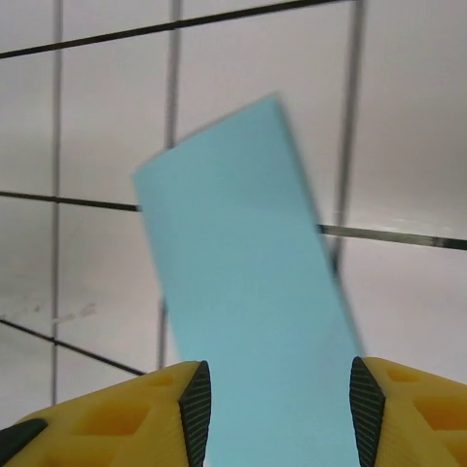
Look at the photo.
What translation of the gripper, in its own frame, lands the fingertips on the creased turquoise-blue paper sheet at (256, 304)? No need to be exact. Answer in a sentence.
The gripper should go 10 millimeters to the left, 43 millimeters down and 89 millimeters forward.
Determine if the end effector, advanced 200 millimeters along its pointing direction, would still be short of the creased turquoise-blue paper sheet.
No
